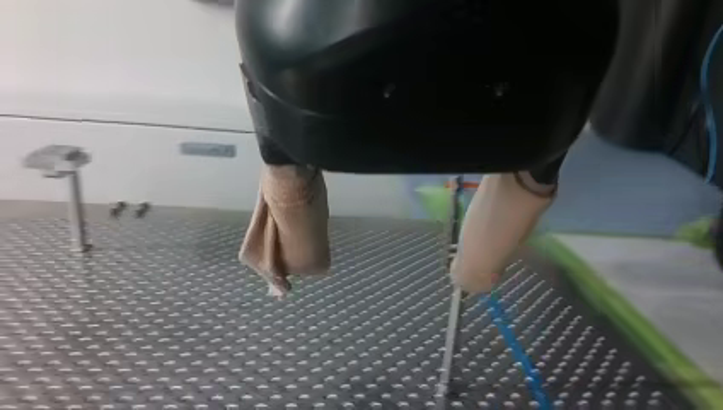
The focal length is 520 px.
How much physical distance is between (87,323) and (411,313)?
0.282m

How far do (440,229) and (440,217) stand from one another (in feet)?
0.187

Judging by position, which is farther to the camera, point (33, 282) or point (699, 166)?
point (699, 166)

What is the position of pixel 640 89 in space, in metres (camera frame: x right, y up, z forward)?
(0.629, 0.303, 1.199)

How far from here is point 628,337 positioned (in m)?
0.500

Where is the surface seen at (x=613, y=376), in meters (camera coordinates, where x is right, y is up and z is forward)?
(0.205, -0.130, 0.435)

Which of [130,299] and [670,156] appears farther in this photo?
[670,156]

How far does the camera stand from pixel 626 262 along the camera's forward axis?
70.1 centimetres

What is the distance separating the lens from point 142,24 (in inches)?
47.78

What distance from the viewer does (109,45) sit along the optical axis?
3.991 feet

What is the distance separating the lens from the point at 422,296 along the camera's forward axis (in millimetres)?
534

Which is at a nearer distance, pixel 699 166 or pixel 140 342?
pixel 140 342

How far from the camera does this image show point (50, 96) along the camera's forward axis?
1.180 m

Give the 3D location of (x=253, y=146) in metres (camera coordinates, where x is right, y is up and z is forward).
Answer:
(-0.248, 0.162, 1.123)

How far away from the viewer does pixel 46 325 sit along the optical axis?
422 millimetres

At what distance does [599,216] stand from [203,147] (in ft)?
2.584

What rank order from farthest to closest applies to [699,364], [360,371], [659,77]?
[659,77], [699,364], [360,371]

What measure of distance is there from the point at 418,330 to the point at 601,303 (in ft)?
0.745

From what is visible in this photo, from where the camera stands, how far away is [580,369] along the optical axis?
43.9 cm

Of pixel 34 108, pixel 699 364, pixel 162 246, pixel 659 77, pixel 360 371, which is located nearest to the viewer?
pixel 360 371

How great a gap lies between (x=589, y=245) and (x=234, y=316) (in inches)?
20.74

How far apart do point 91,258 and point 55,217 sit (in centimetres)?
13.4

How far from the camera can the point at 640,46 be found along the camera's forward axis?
119.4cm
